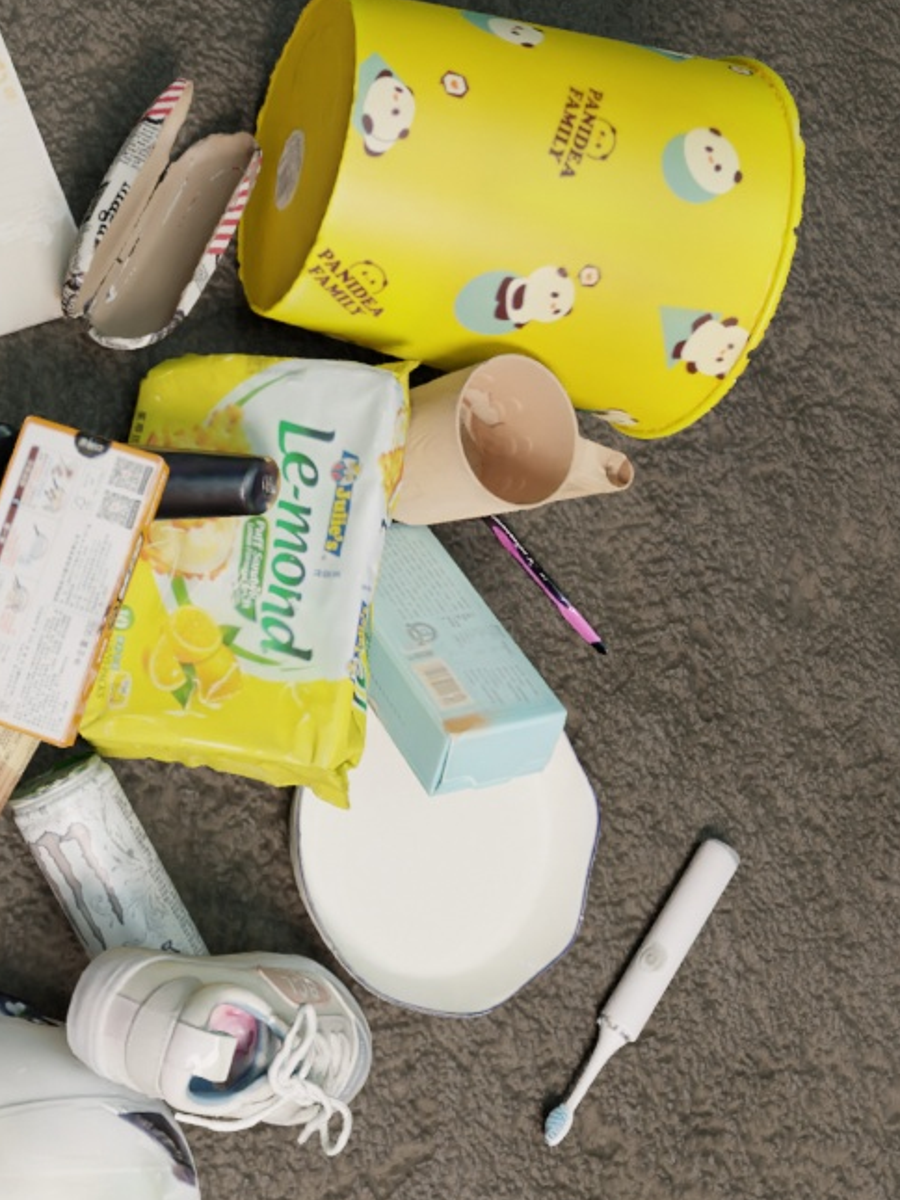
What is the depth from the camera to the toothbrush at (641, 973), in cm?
106.1
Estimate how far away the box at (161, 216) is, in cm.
95.4
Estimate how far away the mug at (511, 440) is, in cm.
96.8
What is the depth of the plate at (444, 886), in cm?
100.5
